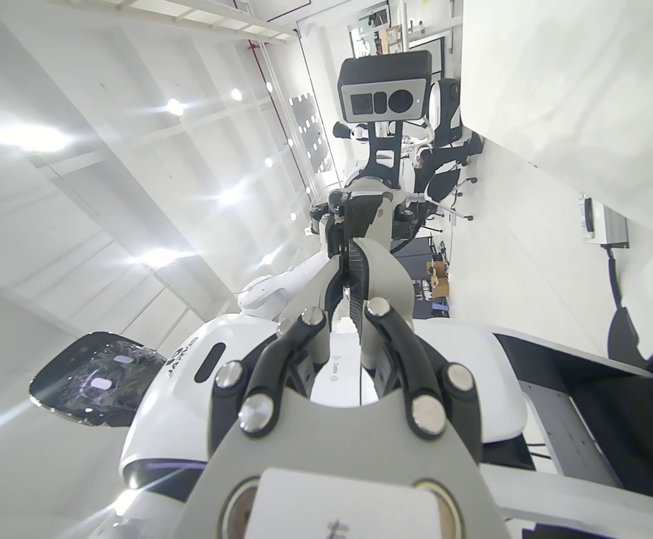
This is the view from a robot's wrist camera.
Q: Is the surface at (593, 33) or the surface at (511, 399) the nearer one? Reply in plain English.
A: That's the surface at (593, 33).
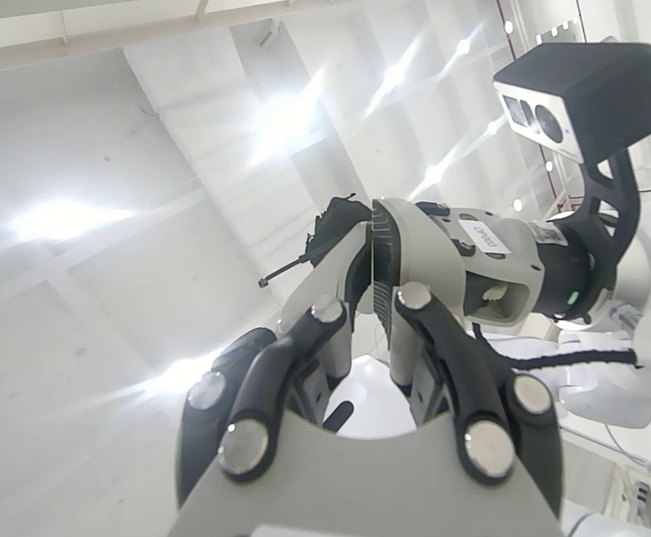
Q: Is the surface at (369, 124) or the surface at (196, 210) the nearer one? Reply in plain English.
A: That's the surface at (196, 210).
